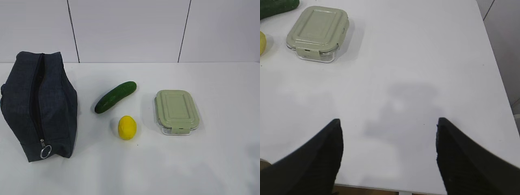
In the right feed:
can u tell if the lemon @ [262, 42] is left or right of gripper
Left
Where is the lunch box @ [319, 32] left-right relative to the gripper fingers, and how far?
Left 5.3 in
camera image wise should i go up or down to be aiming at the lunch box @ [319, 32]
Up
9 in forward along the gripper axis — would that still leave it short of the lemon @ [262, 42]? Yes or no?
Yes
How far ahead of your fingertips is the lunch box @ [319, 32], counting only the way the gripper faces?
12.8 in
